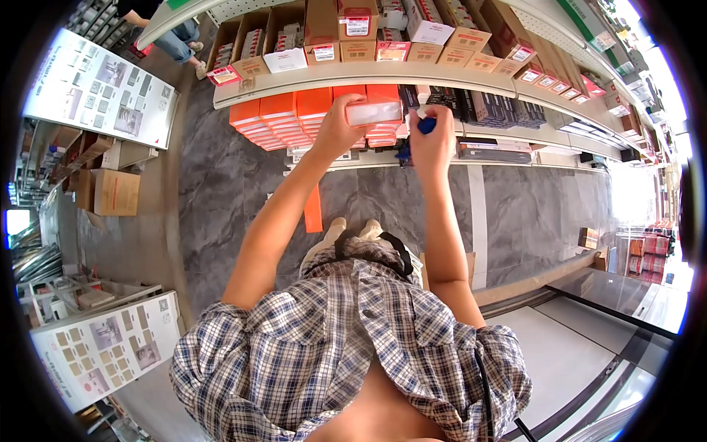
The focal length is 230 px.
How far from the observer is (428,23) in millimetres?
333

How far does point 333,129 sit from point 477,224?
1.516m

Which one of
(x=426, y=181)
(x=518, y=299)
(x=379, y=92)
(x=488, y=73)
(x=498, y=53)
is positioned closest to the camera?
(x=426, y=181)

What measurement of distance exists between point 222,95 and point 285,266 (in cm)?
117.5

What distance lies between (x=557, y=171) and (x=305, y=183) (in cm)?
237.1

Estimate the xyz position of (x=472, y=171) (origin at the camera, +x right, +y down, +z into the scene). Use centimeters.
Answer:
(88.7, -31.0, 148.5)

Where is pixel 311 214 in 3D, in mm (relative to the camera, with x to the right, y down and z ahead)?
(-260, 10, 1395)

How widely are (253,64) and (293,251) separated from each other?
1190 mm

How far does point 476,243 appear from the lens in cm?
152.5

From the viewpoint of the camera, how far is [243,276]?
28.9 centimetres

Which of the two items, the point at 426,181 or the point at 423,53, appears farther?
the point at 423,53

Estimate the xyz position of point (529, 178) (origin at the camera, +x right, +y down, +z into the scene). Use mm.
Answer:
(1542, -302, 1507)

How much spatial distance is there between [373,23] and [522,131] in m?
1.017

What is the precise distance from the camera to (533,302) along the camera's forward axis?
4.458 ft

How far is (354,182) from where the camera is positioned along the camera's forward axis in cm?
146.0

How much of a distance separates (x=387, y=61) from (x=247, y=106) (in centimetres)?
41.8

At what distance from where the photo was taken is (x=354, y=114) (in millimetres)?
371

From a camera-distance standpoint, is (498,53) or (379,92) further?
(379,92)

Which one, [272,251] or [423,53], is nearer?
[272,251]

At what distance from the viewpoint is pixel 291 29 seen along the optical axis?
1.440 feet

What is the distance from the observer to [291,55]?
42.1 centimetres

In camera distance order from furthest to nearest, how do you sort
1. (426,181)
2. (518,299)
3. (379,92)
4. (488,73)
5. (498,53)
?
(518,299)
(379,92)
(488,73)
(498,53)
(426,181)

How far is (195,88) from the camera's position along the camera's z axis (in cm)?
160.7
